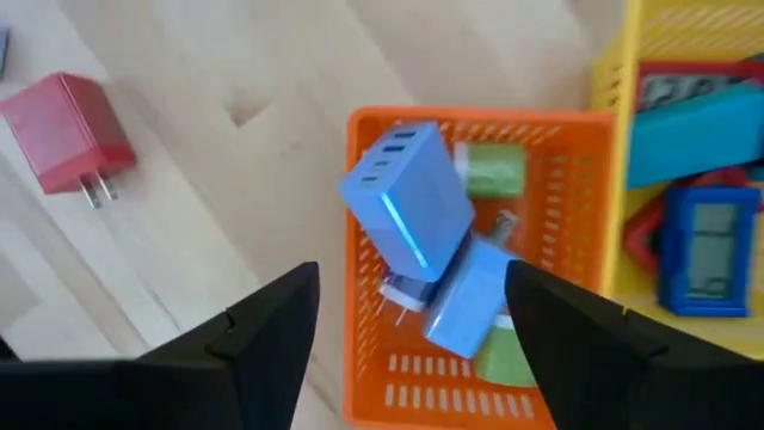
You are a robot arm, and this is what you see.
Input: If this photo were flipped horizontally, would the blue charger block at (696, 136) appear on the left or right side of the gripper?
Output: left
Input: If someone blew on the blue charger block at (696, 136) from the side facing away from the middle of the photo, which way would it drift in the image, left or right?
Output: left
